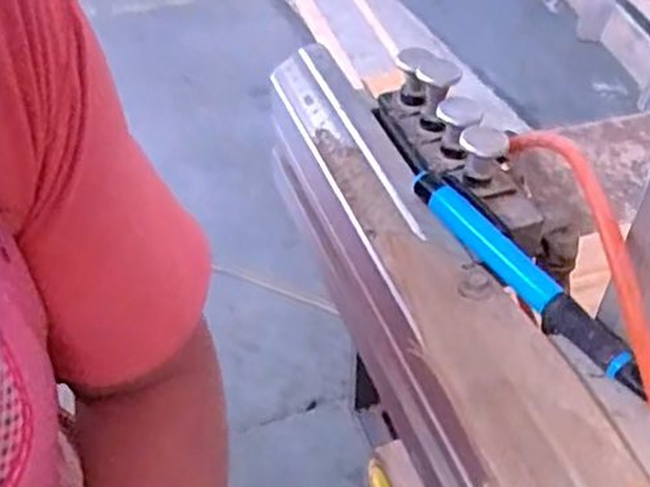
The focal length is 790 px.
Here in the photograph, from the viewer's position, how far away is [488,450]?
9.52 inches

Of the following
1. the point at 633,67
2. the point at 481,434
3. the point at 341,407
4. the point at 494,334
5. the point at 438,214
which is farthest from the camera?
the point at 633,67

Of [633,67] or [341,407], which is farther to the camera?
[633,67]

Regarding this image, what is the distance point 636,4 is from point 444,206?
1930 mm

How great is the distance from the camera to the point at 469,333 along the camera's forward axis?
0.269m

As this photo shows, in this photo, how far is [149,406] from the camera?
1.329 ft

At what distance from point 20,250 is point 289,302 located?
144.9 centimetres

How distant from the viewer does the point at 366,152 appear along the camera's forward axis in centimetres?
33.9

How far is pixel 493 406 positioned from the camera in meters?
0.250

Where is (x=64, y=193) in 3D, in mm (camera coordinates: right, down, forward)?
(-94, -18, 287)

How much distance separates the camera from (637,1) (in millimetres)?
1956

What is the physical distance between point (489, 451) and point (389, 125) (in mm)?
161

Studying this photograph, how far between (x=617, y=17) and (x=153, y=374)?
2043 mm

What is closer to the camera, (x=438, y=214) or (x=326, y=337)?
(x=438, y=214)

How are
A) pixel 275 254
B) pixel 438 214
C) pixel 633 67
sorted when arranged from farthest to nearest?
pixel 633 67 > pixel 275 254 > pixel 438 214

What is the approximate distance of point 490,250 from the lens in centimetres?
28.5

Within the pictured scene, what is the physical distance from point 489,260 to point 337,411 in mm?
1278

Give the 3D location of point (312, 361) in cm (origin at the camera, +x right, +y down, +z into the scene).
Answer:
(-2.5, 23.8, 159.6)

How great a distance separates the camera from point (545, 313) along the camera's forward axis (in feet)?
0.893

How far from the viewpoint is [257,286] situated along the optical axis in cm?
181.6

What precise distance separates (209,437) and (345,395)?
1.135m

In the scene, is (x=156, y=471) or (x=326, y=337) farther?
(x=326, y=337)

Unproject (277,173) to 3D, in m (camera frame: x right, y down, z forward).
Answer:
(-0.116, -0.172, 1.941)
